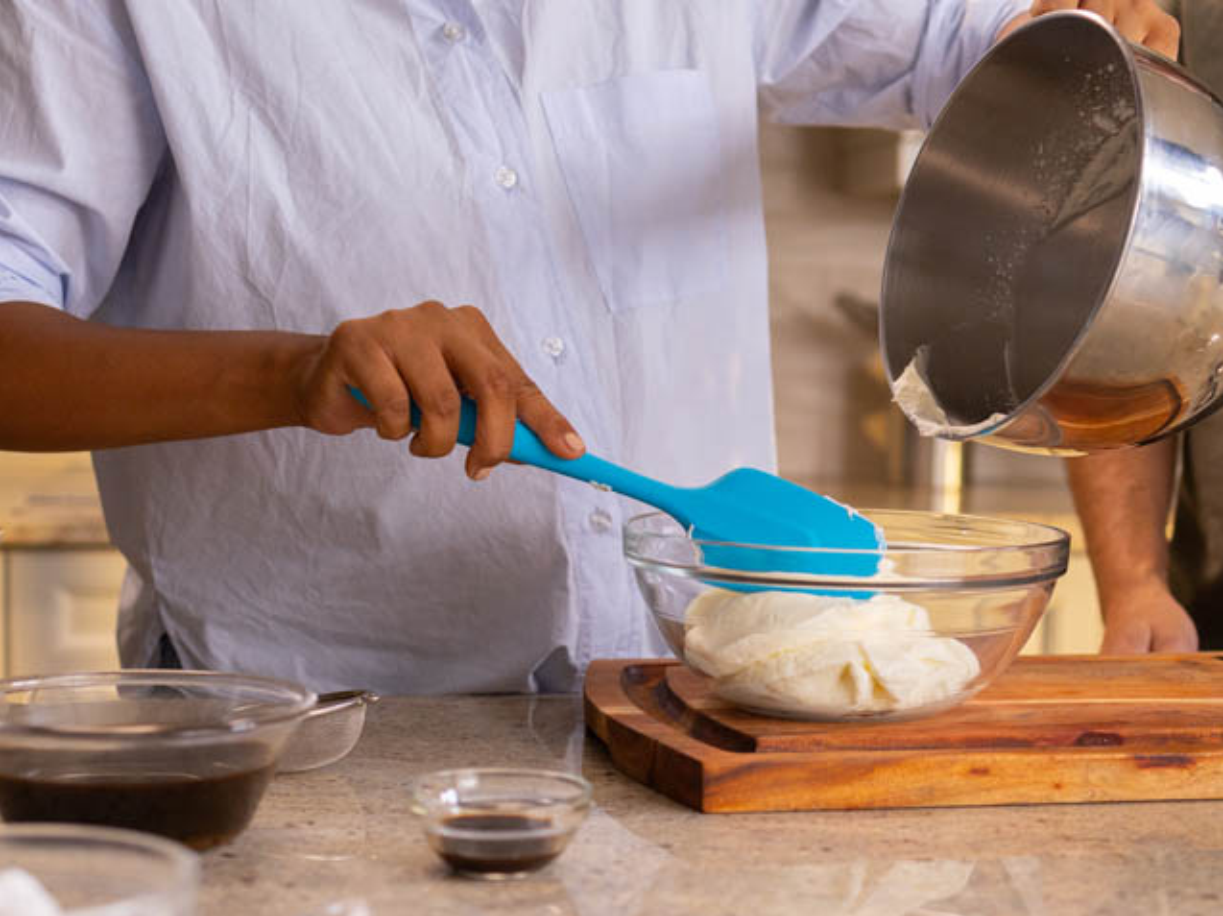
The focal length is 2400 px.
Prompt: In terms of distance to the camera, which is greater: the spot at (1166, 110) or the spot at (496, 185)?
Response: The spot at (496, 185).

Prompt: Camera distance of the glass bowl with dark sauce at pixel (129, 747)? No need to be exact. Spell it out.
Response: Ninety-seven centimetres.

Prompt: I want to know how far the stainless steel pot at pixel (1089, 254) is from the camera. No need to be exact. Spell it out.
Response: One hundred eighteen centimetres.

Prompt: Which is the more distant of the blue silicone spatula at pixel (720, 511) and the small glass bowl of dark liquid at pixel (500, 819)?
Response: The blue silicone spatula.

Prompt: Say the depth of the clear glass bowl at pixel (853, 621). No need to be exact. Spell it out.
Response: One hundred fifteen centimetres.

Prompt: What's the camera's distance to the spot at (1083, 79)? No need to be exact. Spell it out.
Response: One hundred twenty-one centimetres.

Prompt: Please report the distance between the lens and the spot at (148, 242). No need to be exact. Spell it out.
Response: One hundred thirty-six centimetres.

